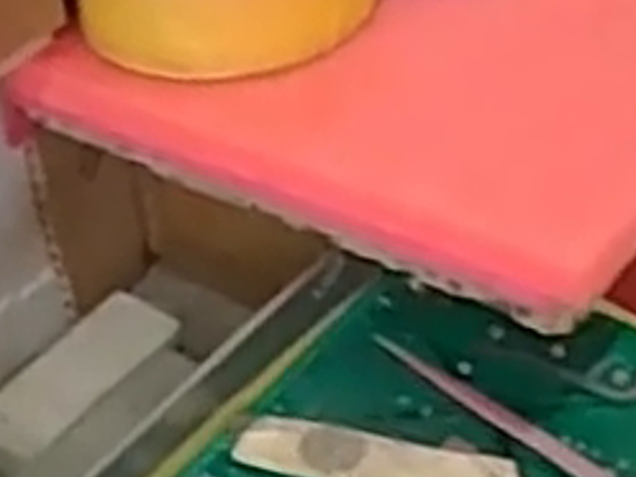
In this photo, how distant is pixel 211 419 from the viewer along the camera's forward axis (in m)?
0.598

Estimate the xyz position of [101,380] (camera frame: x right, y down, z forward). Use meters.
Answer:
(-0.088, 0.058, 0.697)

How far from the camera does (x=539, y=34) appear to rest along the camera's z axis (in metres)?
0.668

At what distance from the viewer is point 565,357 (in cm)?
60.7

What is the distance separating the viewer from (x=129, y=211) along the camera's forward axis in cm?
80.0

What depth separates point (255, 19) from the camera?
0.620 meters

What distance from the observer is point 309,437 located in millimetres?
585

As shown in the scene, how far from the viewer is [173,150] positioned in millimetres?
658

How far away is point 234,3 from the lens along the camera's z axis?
0.614 meters

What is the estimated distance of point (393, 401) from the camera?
1.972 ft
